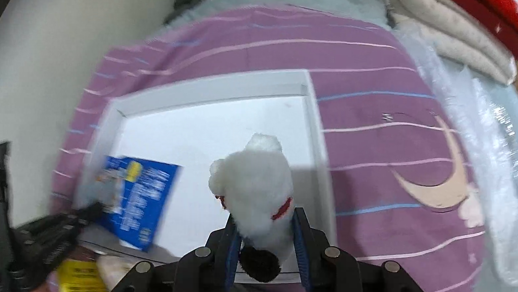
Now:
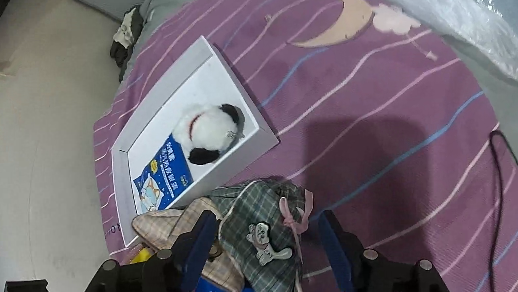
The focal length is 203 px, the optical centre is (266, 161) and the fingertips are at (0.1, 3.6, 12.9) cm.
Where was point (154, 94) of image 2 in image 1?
[200, 85]
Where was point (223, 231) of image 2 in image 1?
out of view
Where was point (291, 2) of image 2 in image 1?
[413, 119]
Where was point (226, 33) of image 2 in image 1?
[327, 83]
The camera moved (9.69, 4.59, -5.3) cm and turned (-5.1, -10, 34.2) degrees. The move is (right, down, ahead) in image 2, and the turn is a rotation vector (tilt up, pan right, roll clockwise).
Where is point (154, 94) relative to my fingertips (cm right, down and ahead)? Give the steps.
Same point in image 1: (200, 85)
Lens distortion: too large to triangulate
Estimated depth ≈ 27.2 cm
Right of the camera ≈ -17.6 cm
Down from the camera ≈ -10.5 cm
From the fingertips = (right, down, depth) − fingertips = (-17.6, -10.5, 27.2) − (0.1, 3.6, 12.9) = (-17.7, -14.1, 14.3) cm
Between the fingers? no
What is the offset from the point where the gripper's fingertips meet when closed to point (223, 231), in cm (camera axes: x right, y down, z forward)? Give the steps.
Same point in image 1: out of view, so can't triangulate
Estimated depth ≈ 15.0 cm
Right of the camera ≈ -3.4 cm
Down from the camera ≈ 5.5 cm
From the fingertips = (right, down, depth) − fingertips = (-3.4, 5.5, 15.0) − (0.1, 3.6, 12.9) = (-3.5, 1.9, 2.1) cm
Between the fingers? no
